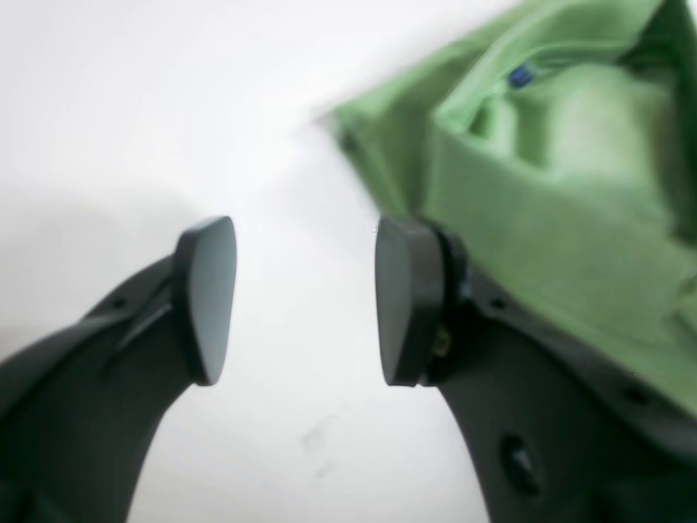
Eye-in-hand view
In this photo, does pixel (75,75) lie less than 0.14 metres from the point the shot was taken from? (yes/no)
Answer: no
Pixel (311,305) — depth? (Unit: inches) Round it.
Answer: Around 8 inches.
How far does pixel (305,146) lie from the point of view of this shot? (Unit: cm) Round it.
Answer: It's about 22 centimetres away.
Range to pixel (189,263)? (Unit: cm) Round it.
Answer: Around 8 centimetres.
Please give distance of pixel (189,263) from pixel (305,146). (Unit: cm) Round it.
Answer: Just about 15 centimetres.
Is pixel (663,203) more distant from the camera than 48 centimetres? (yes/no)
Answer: no
